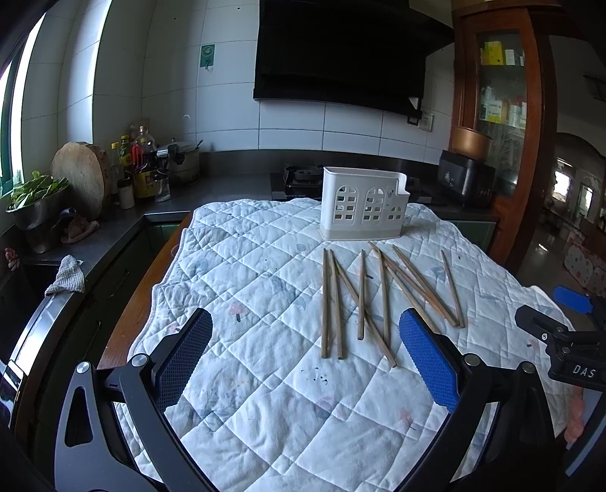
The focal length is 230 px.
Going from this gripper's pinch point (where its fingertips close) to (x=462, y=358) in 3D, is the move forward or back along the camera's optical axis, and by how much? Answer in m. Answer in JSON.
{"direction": "back", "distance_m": 0.067}

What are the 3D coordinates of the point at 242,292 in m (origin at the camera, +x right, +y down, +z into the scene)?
(-0.093, 0.070, 0.333)

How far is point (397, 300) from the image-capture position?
332 millimetres

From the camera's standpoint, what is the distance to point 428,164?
1.251 metres

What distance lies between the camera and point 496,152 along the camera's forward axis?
914mm

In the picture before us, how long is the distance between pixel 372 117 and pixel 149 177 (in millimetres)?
1112

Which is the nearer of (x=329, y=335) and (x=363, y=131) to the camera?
(x=329, y=335)

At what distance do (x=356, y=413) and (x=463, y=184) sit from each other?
1105mm

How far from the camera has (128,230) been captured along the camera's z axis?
21.28 inches

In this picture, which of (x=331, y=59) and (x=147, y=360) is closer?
(x=147, y=360)

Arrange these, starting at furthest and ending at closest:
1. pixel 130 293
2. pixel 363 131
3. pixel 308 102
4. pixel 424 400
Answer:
pixel 363 131, pixel 308 102, pixel 130 293, pixel 424 400

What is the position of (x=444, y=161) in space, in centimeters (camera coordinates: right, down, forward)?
(71.9, -43.2, 99.9)

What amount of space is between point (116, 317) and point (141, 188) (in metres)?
0.495

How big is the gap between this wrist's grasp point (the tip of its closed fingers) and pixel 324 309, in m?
0.182

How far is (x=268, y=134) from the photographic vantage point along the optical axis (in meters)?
1.073

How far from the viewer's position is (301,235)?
49.9 centimetres

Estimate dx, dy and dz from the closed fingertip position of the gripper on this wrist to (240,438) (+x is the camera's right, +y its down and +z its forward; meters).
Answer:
(-0.058, 0.140, 0.020)

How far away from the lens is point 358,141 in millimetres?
1159

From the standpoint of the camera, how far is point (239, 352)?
0.240 metres

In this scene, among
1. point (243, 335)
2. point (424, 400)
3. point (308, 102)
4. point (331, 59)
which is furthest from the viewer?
point (308, 102)

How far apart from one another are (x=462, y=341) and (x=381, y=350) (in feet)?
0.424

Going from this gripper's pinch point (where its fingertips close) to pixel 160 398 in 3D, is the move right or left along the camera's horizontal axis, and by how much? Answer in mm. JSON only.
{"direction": "left", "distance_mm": 48}

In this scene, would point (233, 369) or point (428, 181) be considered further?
point (428, 181)

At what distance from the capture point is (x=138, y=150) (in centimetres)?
65.4

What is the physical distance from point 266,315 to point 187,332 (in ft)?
0.724

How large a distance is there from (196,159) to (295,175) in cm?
47.2

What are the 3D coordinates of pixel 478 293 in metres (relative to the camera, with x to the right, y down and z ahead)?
(0.323, 0.091, 0.343)
